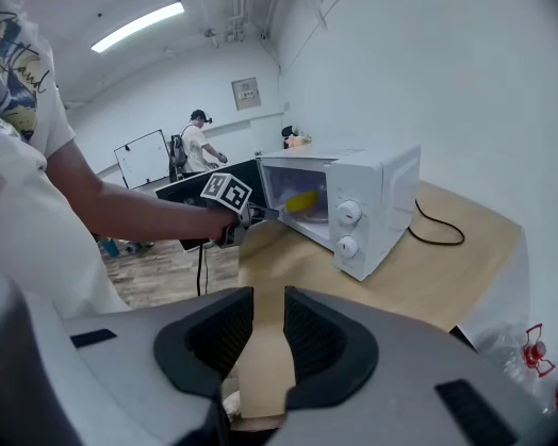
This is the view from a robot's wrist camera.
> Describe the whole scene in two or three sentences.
A white microwave with two dials stands open on a light wooden table against a white wall, with something yellow inside it. A person in a white shirt reaches toward it from the left, holding a device with a black-and-white marker cube. In the background, another person wearing a cap and backpack stands near a whiteboard.
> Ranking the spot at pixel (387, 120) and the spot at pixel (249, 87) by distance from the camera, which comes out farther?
the spot at pixel (249, 87)
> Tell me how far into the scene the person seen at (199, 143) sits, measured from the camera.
1.76 m
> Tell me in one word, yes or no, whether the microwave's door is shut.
No
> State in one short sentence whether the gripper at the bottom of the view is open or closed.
The gripper is open, with a gap between its two black fingers.
